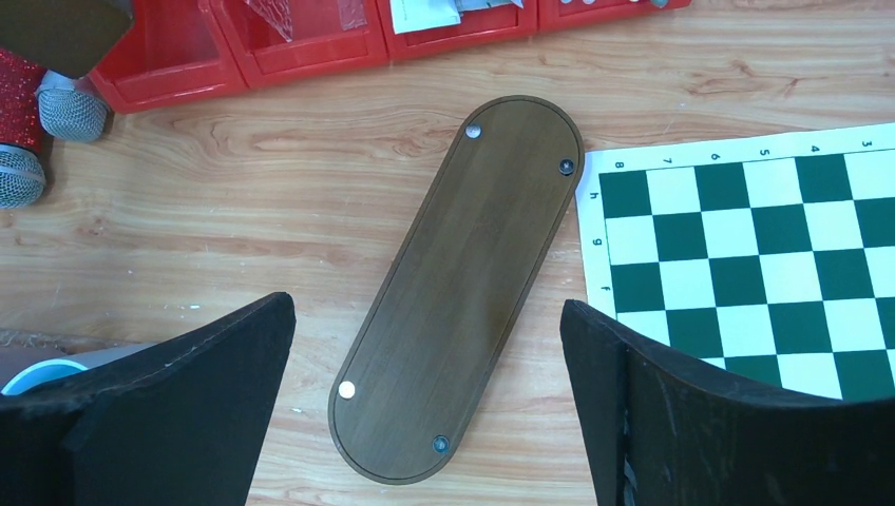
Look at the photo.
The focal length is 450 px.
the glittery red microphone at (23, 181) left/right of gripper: Left.
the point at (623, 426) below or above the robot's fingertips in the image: Below.
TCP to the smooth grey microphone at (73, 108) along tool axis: 250 millimeters.
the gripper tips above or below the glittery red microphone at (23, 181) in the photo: Below.
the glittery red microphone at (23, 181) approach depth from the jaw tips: 205 millimeters.
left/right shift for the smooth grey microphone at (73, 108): 306 millimeters to the left.
